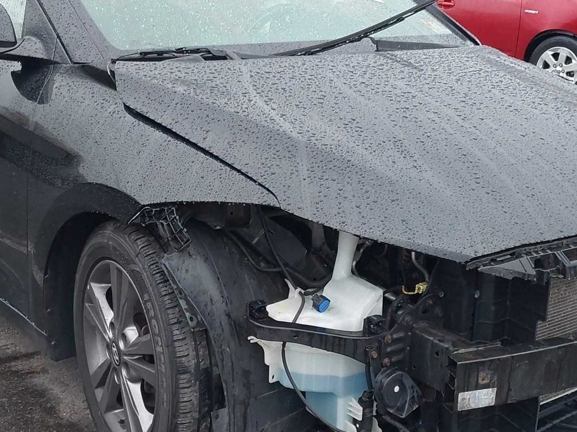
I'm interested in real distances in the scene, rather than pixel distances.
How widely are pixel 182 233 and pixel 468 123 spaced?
34.6 inches

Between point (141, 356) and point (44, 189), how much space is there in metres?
0.62

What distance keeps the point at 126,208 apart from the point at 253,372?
0.56m

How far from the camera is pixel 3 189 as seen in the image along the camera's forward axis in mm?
3122

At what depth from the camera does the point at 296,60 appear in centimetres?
303

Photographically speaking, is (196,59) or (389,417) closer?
(389,417)

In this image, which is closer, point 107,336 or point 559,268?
point 559,268

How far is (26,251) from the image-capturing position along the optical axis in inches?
121

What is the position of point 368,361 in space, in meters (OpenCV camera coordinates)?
(0.20, 0.36, 2.35)

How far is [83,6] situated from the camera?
2994mm

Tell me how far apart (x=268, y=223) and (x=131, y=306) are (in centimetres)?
48

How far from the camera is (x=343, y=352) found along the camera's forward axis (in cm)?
235

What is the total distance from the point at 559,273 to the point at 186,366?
976mm

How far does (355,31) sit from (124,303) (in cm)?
138

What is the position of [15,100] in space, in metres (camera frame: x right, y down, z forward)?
(-0.89, -0.38, 3.03)

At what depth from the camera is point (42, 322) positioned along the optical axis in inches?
121

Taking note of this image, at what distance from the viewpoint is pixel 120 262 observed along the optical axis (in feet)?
8.71

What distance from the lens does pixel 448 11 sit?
33.4 ft

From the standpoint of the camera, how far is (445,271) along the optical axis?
239cm

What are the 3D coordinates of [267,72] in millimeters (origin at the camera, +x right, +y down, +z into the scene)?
(-64, -441, 2866)

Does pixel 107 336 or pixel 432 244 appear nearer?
pixel 432 244
